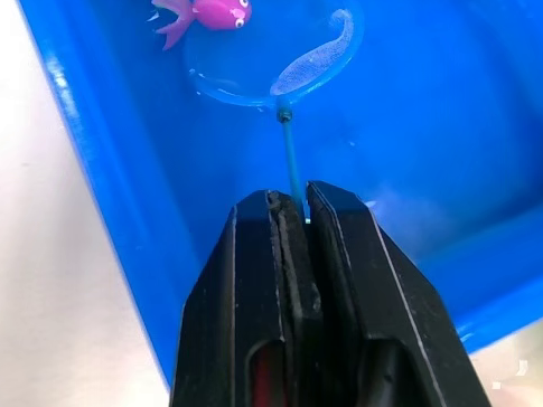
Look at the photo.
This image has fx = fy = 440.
- Depth to the pink fish at (205, 7), please.
- 165 mm.
- What's the distance to the point at (321, 38) from the camera position?
- 173 mm.
- Is the point at (102, 397) more distant from the camera than 400 mm?
- No.
- I need the actual distance from the point at (384, 182) to the pink fish at (205, 7), not the on-screen one.
- 103 mm.
- Find the distance between the point at (77, 343) and the camera.
- 189 mm.
- Quick check: how far is the point at (315, 340) from the point at (321, 38)?
- 141 mm.
- Who is nearer to the camera, the point at (489, 322) or the point at (485, 66)?
- The point at (489, 322).
- From where the camera stands, is the point at (315, 340) or the point at (384, 182) closer?
- The point at (315, 340).
